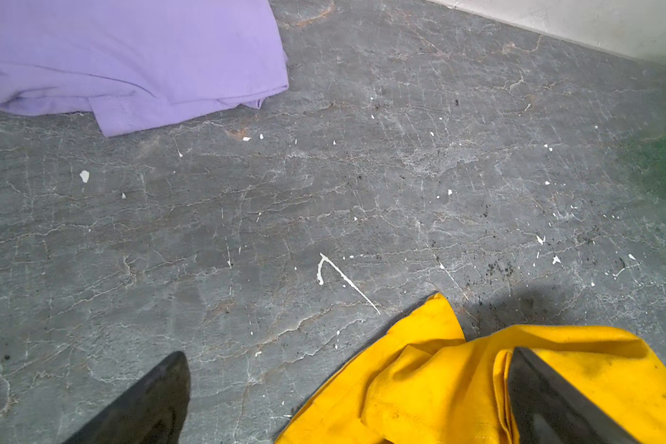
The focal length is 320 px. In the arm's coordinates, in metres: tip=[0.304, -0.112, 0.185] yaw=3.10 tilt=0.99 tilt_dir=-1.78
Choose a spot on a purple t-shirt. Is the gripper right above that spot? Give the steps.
Purple t-shirt: pixel (132, 28)
Going straight down, the gripper lands at: (292, 375)
Gap right in the picture ≈ -0.162 m
Gap up in the picture ≈ 0.244 m
Picture right, in the arm's axes = (cos(yaw), sin(yaw)) = (cos(3.10), sin(3.10)) = (-0.999, 0.042)
Picture up, in the arm's axes = (-sin(yaw), cos(yaw)) = (-0.042, -0.999)
Move = gap right × picture right + gap up × picture up = -0.162 × (-0.999, 0.042) + 0.244 × (-0.042, -0.999) = (0.152, -0.251) m
New position = tip + move = (0.304, -0.112) + (0.152, -0.251) = (0.456, -0.363) m
Length of the move = √(0.152² + (-0.251)²) = 0.293 m
Lined up (within 0.02 m)? 0.293 ≥ 0.02, so no
